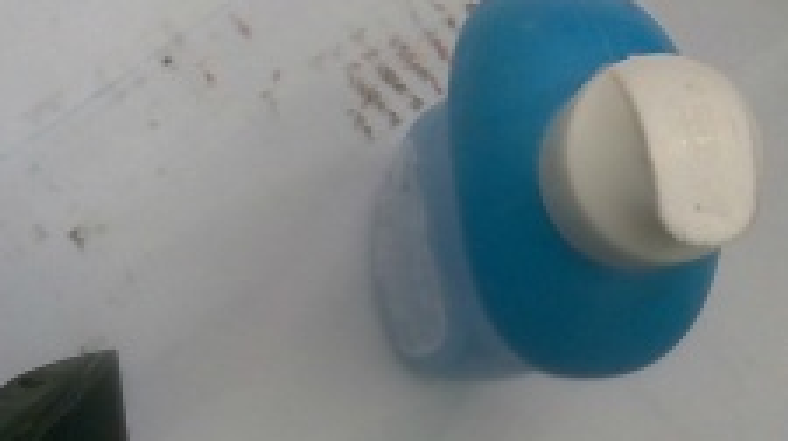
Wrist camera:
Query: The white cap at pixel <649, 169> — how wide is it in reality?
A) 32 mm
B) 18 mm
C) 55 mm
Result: A
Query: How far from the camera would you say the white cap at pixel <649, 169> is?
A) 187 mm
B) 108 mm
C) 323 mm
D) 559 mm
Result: B
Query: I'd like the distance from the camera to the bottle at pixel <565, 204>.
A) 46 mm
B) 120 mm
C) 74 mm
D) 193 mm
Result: B
